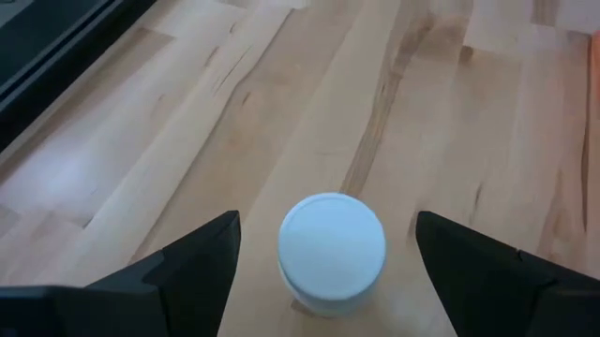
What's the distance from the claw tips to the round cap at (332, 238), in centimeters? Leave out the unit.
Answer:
0.8
